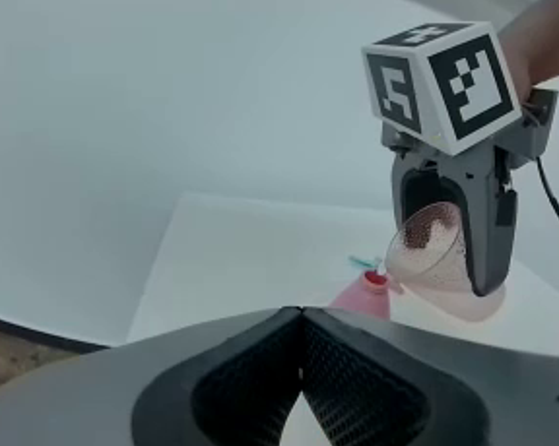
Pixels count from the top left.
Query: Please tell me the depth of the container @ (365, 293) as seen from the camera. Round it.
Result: It's 26 centimeters away.
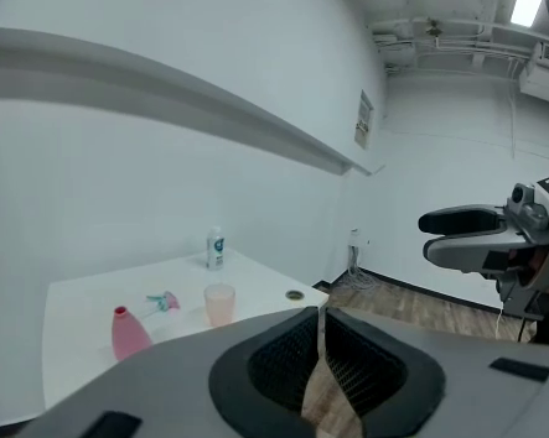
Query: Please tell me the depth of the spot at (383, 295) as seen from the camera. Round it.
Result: It's 197 centimeters away.
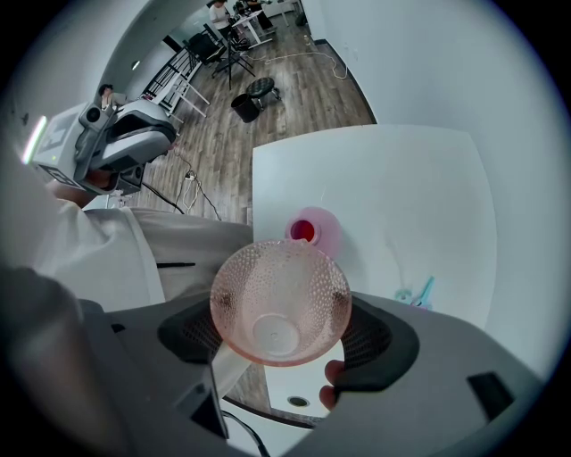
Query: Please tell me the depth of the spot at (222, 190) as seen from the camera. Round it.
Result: It's 139 centimeters away.
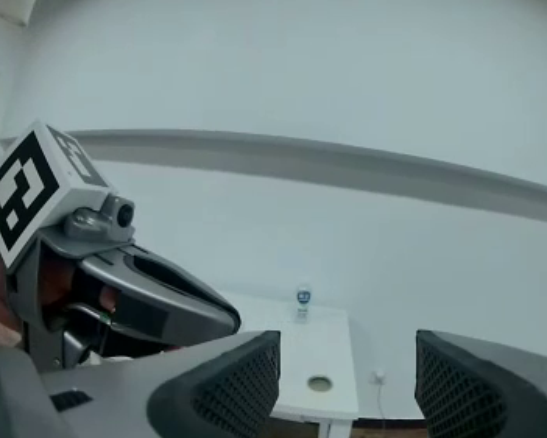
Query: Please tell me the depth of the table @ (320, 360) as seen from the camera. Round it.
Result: It's 63 centimeters away.
